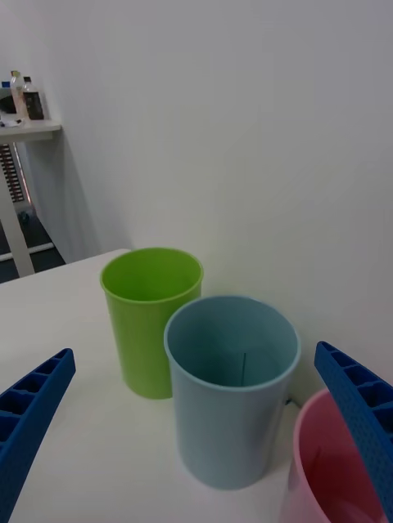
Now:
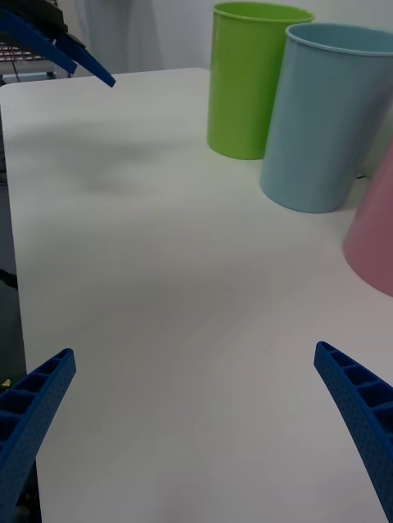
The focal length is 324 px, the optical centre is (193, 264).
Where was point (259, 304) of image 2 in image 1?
out of view
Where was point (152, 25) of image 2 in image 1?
[83, 197]
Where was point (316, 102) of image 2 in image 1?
[207, 415]
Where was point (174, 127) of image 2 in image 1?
[90, 352]
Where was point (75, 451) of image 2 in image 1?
out of view
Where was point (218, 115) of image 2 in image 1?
[126, 363]
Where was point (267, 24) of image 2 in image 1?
[152, 304]
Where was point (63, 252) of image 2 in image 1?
out of view
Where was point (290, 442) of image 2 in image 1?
out of view
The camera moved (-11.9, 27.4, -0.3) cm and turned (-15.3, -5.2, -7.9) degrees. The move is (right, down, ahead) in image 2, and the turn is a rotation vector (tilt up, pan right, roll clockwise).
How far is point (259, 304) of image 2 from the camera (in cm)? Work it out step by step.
Match in image 1: out of view, so can't triangulate
Estimated depth ≈ 37.7 cm
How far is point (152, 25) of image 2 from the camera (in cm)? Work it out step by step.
Match in image 1: (83, 197)
Lens distortion: too large to triangulate
Estimated depth ≈ 130.0 cm
